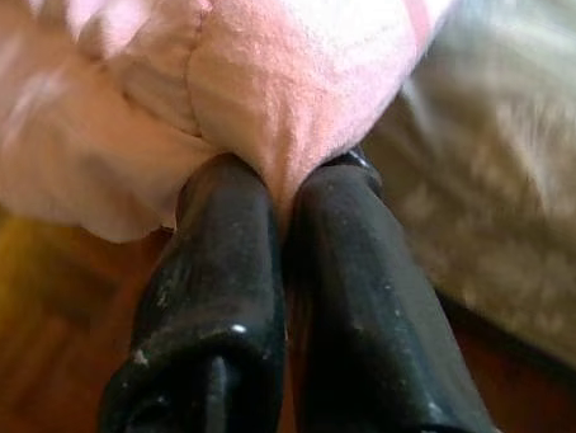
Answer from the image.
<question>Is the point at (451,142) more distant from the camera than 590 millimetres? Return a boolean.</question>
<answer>false</answer>
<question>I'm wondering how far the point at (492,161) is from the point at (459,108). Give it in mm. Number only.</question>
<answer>47</answer>
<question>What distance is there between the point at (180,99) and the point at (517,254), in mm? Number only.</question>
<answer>420</answer>
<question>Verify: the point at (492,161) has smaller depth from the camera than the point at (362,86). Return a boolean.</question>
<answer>false</answer>
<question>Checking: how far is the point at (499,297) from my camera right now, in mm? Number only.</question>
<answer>529</answer>
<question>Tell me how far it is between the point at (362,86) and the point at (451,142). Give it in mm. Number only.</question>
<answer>316</answer>
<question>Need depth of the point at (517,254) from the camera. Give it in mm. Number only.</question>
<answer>444</answer>
